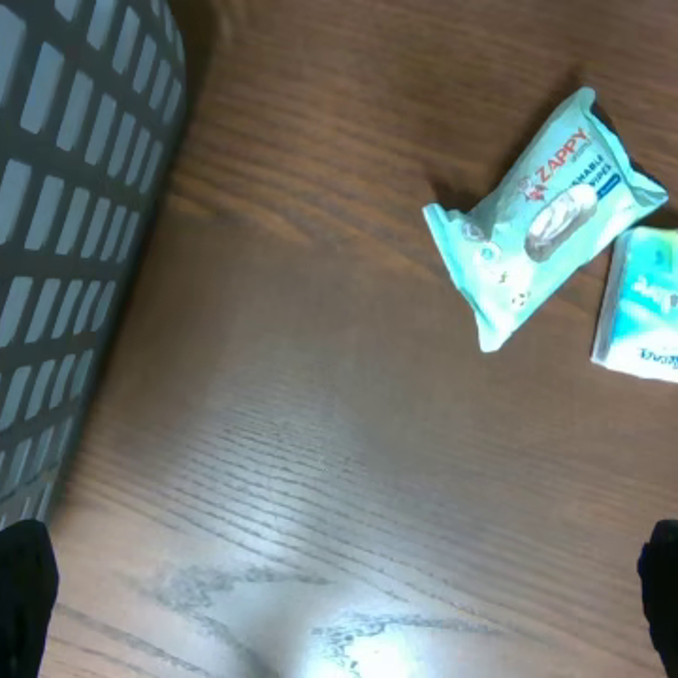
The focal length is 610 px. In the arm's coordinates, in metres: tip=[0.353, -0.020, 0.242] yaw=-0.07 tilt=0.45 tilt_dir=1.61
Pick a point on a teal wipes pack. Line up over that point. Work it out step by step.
Teal wipes pack: pixel (573, 194)
Going straight down, the gripper lands at: (362, 397)
Gap right in the image: about 0.102 m
Gap up in the image: about 0.104 m
Image right, in the arm's axes = (cos(yaw), sin(yaw)) = (cos(-0.07), sin(-0.07)) = (0.998, -0.070)
Image up, in the arm's axes = (-sin(yaw), cos(yaw)) = (0.070, 0.998)
Move = gap right * image right + gap up * image up = 0.102 * (0.998, -0.070) + 0.104 * (0.070, 0.998) = (0.109, 0.097) m
New position = tip + move = (0.353, -0.020) + (0.109, 0.097) = (0.462, 0.077) m
Length of the move = sqrt(0.109^2 + 0.097^2) = 0.146 m
Lined up to begin with (within 0.02 m)? 0.146 >= 0.02, so no
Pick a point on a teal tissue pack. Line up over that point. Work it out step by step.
Teal tissue pack: pixel (669, 270)
Going straight down, the gripper lands at: (362, 397)
Gap right in the image: about 0.152 m
Gap up in the image: about 0.070 m
Image right, in the arm's axes = (cos(yaw), sin(yaw)) = (cos(-0.07), sin(-0.07)) = (0.998, -0.070)
Image up, in the arm's axes = (-sin(yaw), cos(yaw)) = (0.070, 0.998)
Move = gap right * image right + gap up * image up = 0.152 * (0.998, -0.070) + 0.070 * (0.070, 0.998) = (0.157, 0.059) m
New position = tip + move = (0.353, -0.020) + (0.157, 0.059) = (0.510, 0.039) m
Length of the move = sqrt(0.157^2 + 0.059^2) = 0.168 m
Lined up to begin with (within 0.02 m)? 0.168 >= 0.02, so no
